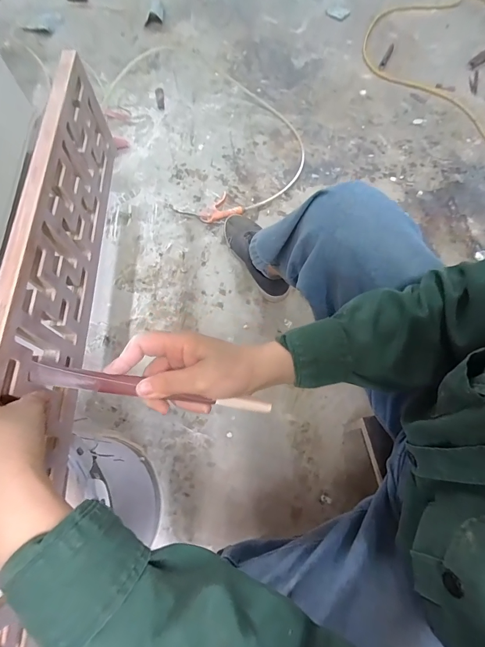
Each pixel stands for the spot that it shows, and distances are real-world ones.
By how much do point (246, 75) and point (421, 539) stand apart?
1.40 m

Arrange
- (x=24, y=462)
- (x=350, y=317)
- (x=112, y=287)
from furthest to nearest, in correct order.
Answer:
(x=112, y=287) > (x=350, y=317) > (x=24, y=462)

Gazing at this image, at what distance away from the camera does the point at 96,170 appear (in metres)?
0.45

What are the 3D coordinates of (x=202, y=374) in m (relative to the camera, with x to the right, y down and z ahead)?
(-0.035, 0.045, 0.288)

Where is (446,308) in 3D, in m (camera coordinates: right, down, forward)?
(0.188, -0.014, 0.302)

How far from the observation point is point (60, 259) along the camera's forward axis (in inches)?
14.02

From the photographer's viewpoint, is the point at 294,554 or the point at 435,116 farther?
the point at 435,116

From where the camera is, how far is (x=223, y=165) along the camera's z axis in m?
1.02

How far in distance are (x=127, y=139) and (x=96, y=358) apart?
0.71 m

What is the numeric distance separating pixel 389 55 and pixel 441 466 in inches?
57.54

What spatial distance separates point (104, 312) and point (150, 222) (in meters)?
0.29

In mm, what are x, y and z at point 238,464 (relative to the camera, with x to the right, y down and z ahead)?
(-8, 299, 697)

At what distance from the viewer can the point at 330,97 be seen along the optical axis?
112.7cm

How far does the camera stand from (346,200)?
38.2cm

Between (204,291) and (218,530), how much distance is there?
53.0 cm

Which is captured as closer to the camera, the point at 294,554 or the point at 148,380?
the point at 148,380

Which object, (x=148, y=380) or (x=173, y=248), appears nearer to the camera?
(x=148, y=380)

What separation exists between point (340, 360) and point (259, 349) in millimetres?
78

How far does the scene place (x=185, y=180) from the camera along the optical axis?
988 mm

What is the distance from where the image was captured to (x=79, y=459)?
1.173ft

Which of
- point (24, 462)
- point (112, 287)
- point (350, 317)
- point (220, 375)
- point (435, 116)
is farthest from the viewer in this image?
point (435, 116)

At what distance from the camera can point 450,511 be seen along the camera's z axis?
11.06 inches

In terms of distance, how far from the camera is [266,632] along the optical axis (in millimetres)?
216
